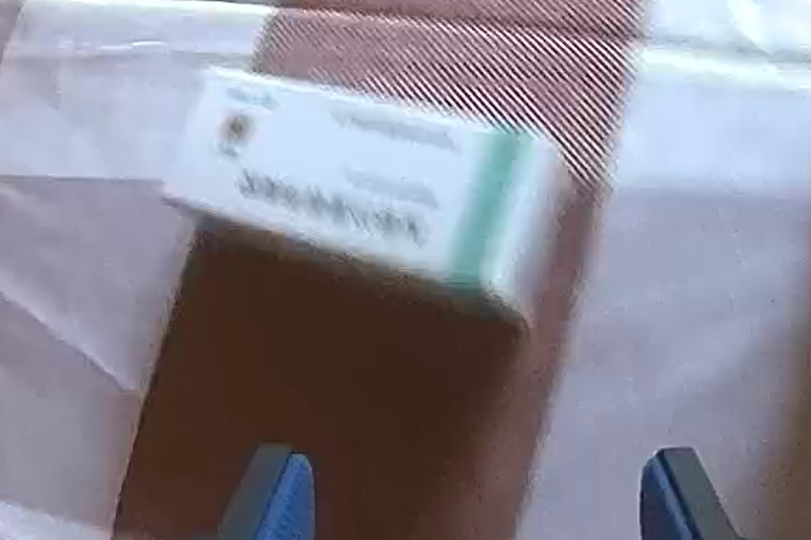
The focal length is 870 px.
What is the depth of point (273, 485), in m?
0.108
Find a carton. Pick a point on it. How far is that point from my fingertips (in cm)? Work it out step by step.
Where the fingertips would meet: pixel (477, 476), depth ≈ 12.9 cm
Carton: pixel (370, 200), depth ≈ 19.2 cm
Forward = object depth - fingertip depth = 19.2 - 12.9 = 6.3 cm
Right of the fingertips ≈ -2.3 cm
Down from the fingertips ≈ -4.5 cm
Straight-line distance = sqrt(forward^2 + right^2 + down^2) = sqrt(6.3^2 + (-2.3)^2 + (-4.5)^2) = 8.1 cm
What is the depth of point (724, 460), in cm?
18.9
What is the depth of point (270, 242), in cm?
21.2
